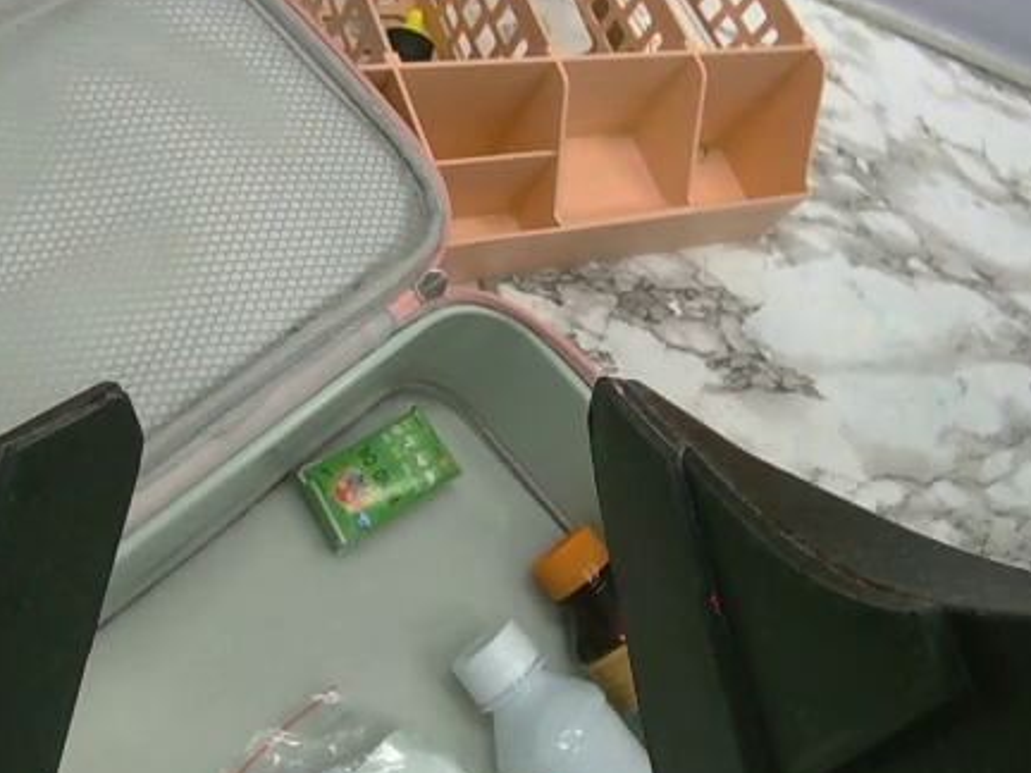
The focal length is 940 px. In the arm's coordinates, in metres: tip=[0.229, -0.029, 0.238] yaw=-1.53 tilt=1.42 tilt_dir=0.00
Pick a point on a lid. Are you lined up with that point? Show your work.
Lid: at (20, 151)
Where the gripper would land, going straight down: (206, 644)
Gap right in the image: about -0.085 m
Gap up in the image: about 0.136 m
Image right, in the arm's axes = (cos(yaw), sin(yaw)) = (cos(-1.53), sin(-1.53)) = (0.041, -0.999)
Image up, in the arm's axes = (-sin(yaw), cos(yaw)) = (0.999, 0.041)
Move = gap right * image right + gap up * image up = -0.085 * (0.041, -0.999) + 0.136 * (0.999, 0.041) = (0.132, 0.090) m
New position = tip + move = (0.229, -0.029) + (0.132, 0.090) = (0.361, 0.061) m
Distance to move = sqrt(0.132^2 + 0.090^2) = 0.160 m
Lined up (within 0.02 m)? 0.160 >= 0.02, so no
